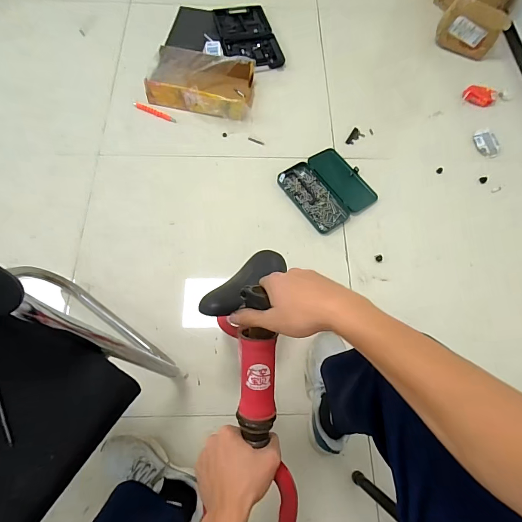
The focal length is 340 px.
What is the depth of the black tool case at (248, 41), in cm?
131.8
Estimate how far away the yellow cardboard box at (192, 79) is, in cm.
119.3
